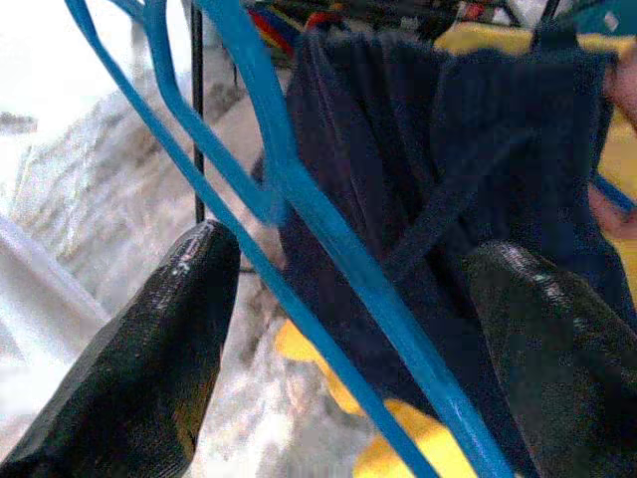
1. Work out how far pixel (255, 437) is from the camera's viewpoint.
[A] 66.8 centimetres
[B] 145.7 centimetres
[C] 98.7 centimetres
A
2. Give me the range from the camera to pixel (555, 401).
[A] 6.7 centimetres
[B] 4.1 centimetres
A
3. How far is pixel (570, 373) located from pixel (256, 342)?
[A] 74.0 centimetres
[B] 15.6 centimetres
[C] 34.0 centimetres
A
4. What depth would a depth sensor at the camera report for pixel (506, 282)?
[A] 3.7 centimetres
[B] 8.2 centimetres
B
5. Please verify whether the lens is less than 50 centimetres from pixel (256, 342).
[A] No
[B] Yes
A
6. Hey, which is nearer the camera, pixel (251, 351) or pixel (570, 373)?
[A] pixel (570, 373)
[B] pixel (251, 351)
A
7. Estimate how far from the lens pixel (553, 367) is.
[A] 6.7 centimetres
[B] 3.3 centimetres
A
